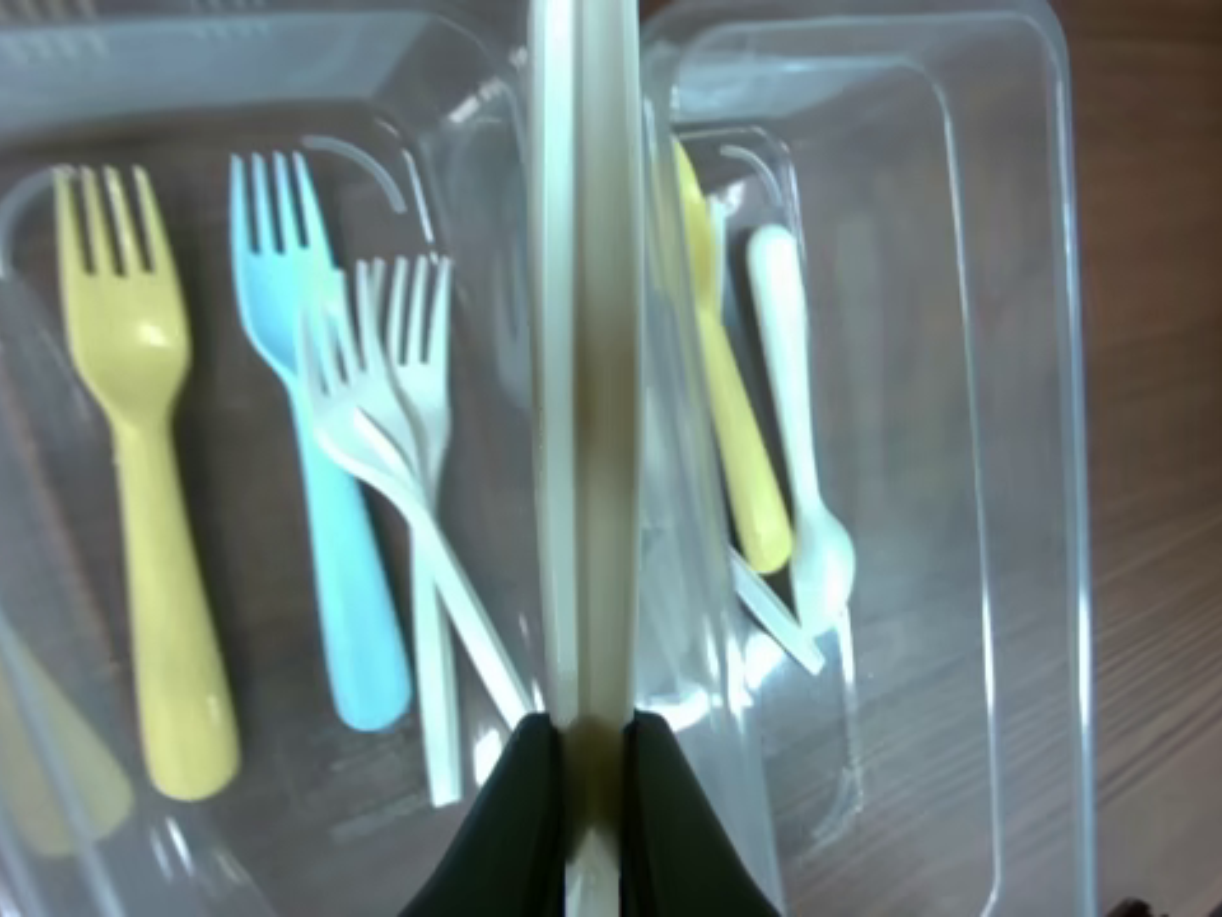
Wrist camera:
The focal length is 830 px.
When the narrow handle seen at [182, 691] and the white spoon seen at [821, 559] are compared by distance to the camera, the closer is the narrow handle.
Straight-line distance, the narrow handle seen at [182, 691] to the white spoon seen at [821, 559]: 22.5cm.
